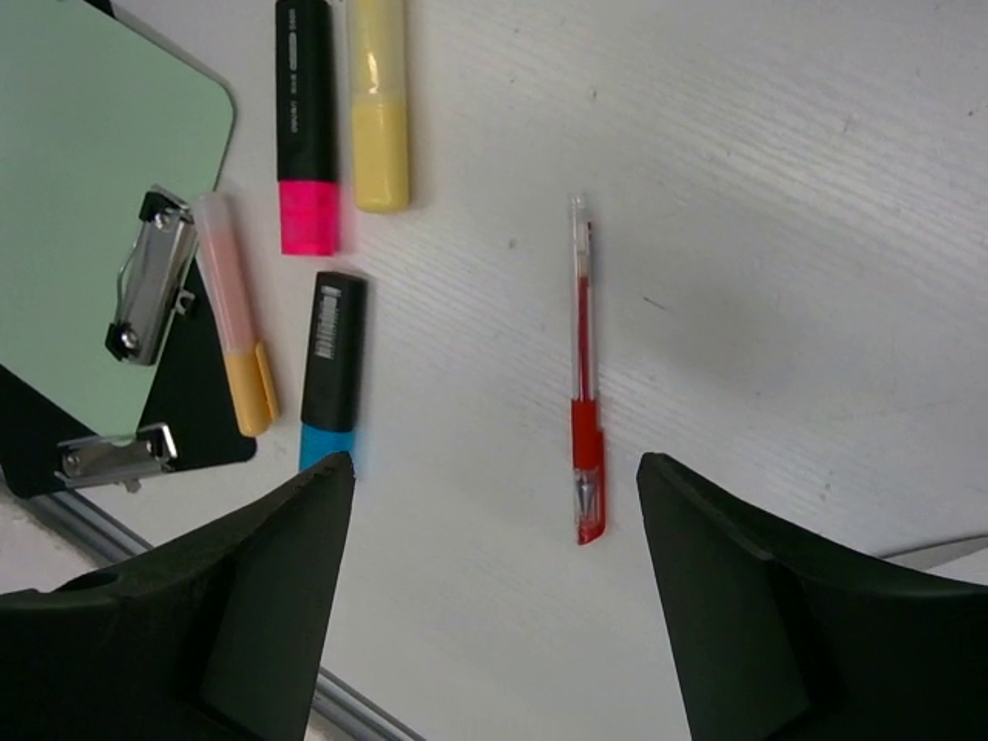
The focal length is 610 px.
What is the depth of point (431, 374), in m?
0.277
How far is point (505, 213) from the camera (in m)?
0.248
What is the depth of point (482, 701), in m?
0.315
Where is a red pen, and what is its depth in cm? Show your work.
Location: (582, 386)
Opposite edges: (578, 198), (591, 540)
Size in pixels = √((591 - 578)² + (540 - 198)²) = 342 px
True size ≈ 14.4 cm
Distance from the camera = focal length · true size / size in pixels = 610 · 14.4 / 342 = 25.7 cm
